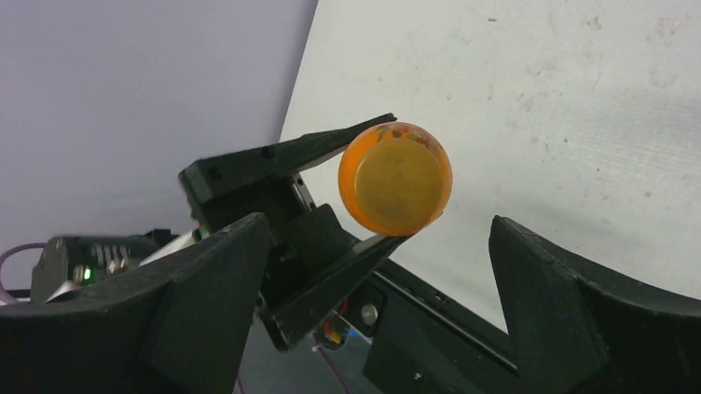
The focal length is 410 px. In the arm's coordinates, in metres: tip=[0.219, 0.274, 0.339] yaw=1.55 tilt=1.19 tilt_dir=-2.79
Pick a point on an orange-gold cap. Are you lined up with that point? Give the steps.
Orange-gold cap: at (395, 168)
Where the gripper would land, going straight down: (608, 232)
Error right in the picture: about -0.004 m
Error up in the picture: about 0.022 m
Picture right, in the arm's axes = (cos(yaw), sin(yaw)) = (cos(1.55), sin(1.55)) = (0.021, 1.000)
Picture up, in the arm's axes = (-sin(yaw), cos(yaw)) = (-1.000, 0.021)
Move = error right * picture right + error up * picture up = -0.004 * (0.021, 1.000) + 0.022 * (-1.000, 0.021) = (-0.022, -0.004) m
Goal = tip + move = (0.219, 0.274) + (-0.022, -0.004) = (0.197, 0.270) m
Distance to move = sqrt((-0.022)^2 + (-0.004)^2) = 0.022 m
Lined up (within 0.02 m)? 0.022 >= 0.02, so no
